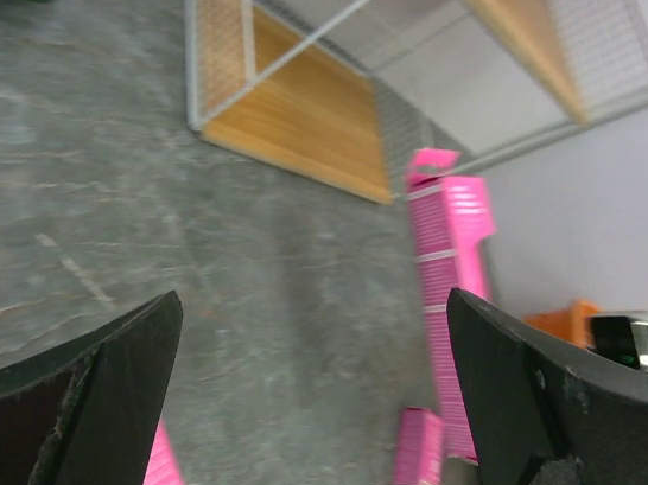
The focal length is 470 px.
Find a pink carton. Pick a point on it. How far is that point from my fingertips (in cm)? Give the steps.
Where the fingertips would meet: pixel (313, 304), depth ≈ 14.9 cm
Pink carton: pixel (419, 451), depth ≈ 48.7 cm
Forward = object depth - fingertip depth = 48.7 - 14.9 = 33.8 cm
Right of the fingertips ≈ 10.7 cm
Down from the fingertips ≈ 19.7 cm
Straight-line distance = √(forward² + right² + down²) = √(33.8² + 10.7² + 19.7²) = 40.6 cm
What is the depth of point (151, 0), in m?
0.418
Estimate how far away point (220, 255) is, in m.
0.401
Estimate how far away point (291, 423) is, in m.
0.410
